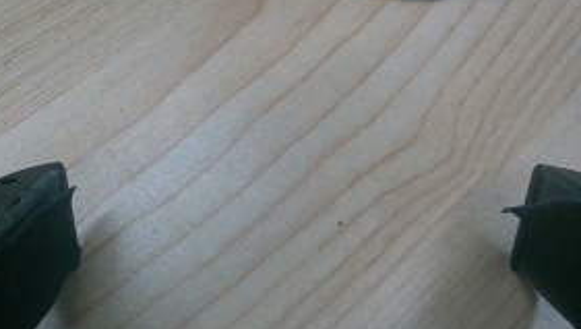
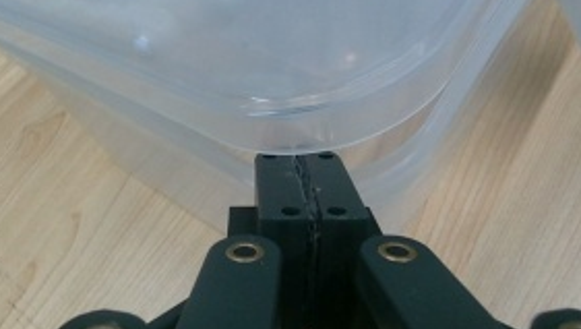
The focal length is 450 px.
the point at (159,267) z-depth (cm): 21.1
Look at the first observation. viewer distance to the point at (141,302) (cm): 8.8
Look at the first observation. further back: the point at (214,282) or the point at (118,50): point at (118,50)
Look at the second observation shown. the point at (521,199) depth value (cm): 20.9
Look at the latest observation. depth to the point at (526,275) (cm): 19.0
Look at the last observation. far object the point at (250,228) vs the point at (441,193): point at (441,193)
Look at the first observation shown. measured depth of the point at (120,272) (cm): 9.1
